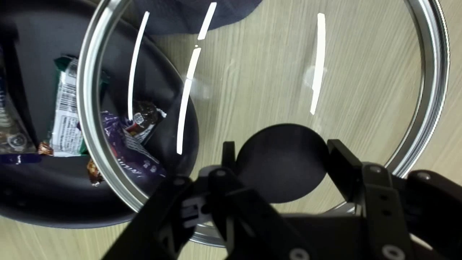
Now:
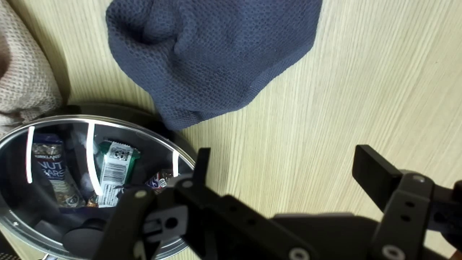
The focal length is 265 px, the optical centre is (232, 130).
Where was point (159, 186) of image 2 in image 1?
[134, 123]
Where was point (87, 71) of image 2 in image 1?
out of view
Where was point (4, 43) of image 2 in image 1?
out of view
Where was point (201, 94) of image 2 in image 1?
out of view
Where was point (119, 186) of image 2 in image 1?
hidden
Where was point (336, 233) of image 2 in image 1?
on the gripper
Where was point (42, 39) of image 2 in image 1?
out of view
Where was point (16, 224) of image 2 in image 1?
out of view
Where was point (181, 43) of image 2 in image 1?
out of view
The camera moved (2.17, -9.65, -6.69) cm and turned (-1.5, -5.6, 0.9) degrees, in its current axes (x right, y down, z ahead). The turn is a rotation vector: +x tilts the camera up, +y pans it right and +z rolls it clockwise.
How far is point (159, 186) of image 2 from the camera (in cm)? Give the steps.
In image 1: (134, 123)
Lens distortion: small
With the camera's turn undone = (134, 123) rotated by (1.5, 5.6, -0.9) degrees = (162, 118)
Parallax in y = 118 - 186 = -68 px
Pixels from centre = 118 - 130 = -12 px
Depth = (focal length · move down - pixels from centre · move ahead) / parallax = (265 · (-9.65) - (-12) · (-6.69)) / (-68) = (-2557.25 - 80.28) / (-68) = -2637.53 / (-68) = 38.8 cm
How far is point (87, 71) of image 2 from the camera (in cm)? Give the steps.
In image 1: out of view, so can't triangulate
Estimated depth ≈ 31.3 cm
